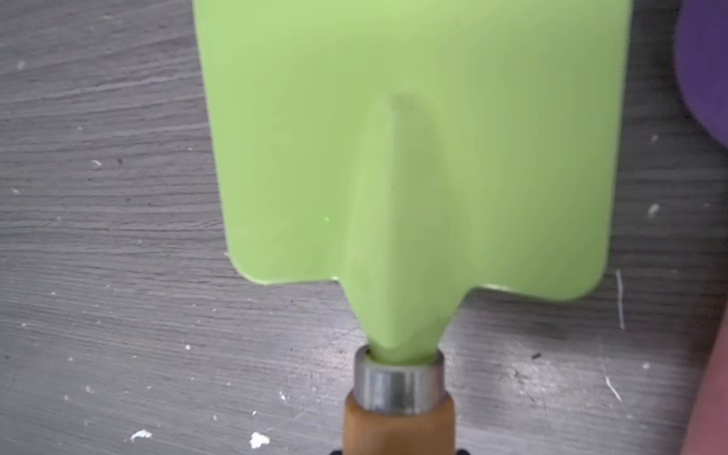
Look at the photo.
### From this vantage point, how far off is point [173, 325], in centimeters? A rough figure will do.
roughly 19 cm

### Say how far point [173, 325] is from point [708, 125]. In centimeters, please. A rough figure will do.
roughly 20 cm

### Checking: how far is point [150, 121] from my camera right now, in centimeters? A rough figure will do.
roughly 17 cm

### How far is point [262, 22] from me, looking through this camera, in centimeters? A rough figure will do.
roughly 8 cm

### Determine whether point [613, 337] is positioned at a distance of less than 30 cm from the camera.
yes

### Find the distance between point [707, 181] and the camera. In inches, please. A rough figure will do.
roughly 4 in

